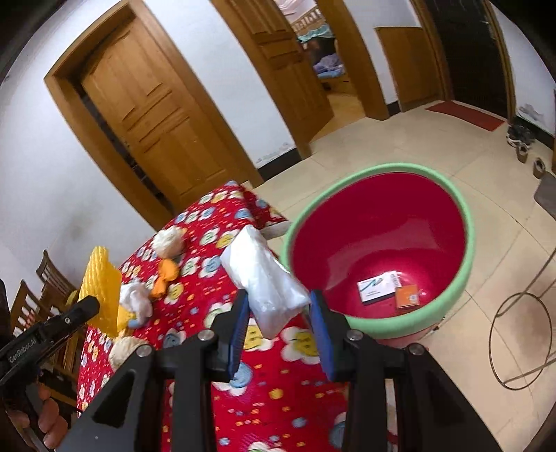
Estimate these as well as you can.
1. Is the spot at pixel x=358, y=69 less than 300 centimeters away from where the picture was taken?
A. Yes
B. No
A. Yes
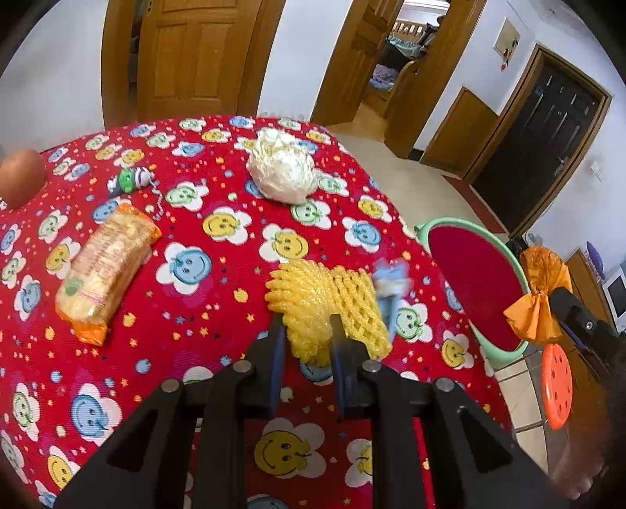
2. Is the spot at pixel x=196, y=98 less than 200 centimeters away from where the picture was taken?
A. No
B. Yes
B. Yes
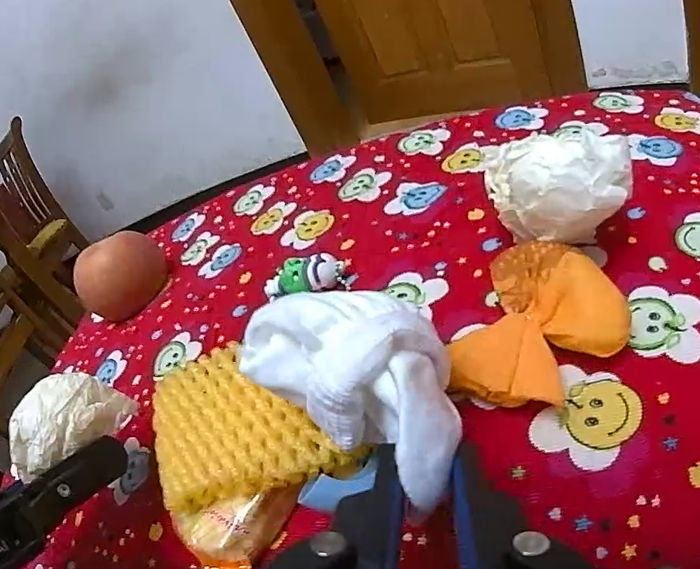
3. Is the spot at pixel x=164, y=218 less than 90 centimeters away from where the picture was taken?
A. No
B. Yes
A. No
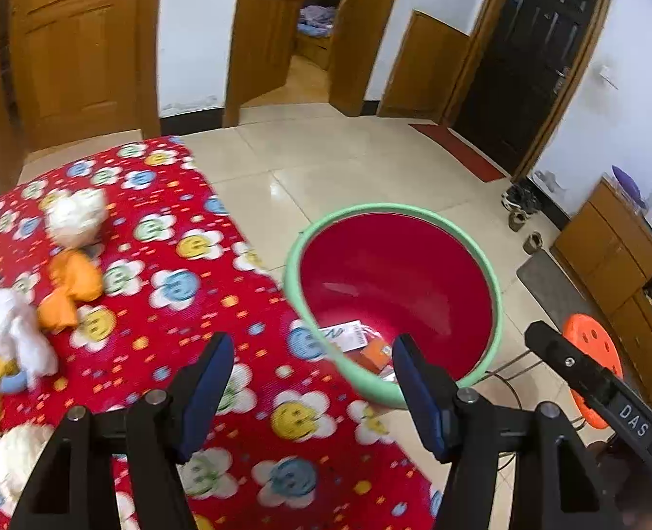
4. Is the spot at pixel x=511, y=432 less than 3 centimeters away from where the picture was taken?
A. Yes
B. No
B. No
